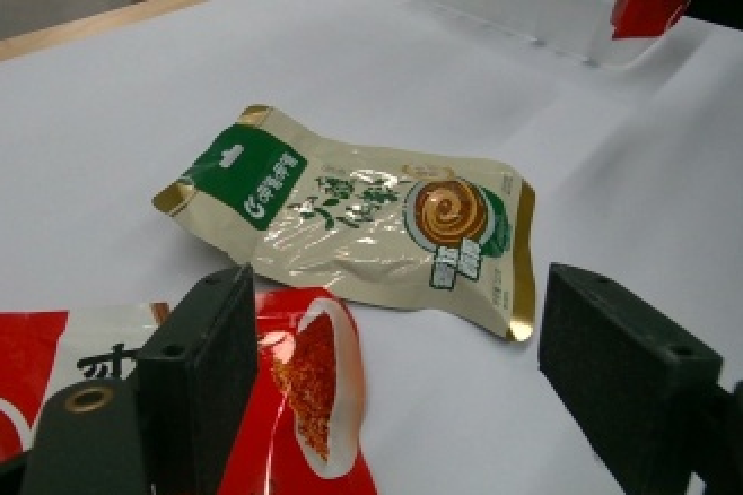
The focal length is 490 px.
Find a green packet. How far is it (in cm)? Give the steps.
Pixel: (391, 227)
Edges: (186, 172), (528, 257)
Apparent span = √((528 - 186)² + (257 - 172)²) = 352 px
Actual span ≈ 17.4 cm
Depth = focal length × actual span / apparent span = 490 × 17.4 / 352 = 24.2 cm
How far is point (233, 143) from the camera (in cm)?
26.8
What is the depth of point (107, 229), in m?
0.249
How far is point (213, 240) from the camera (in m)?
0.215
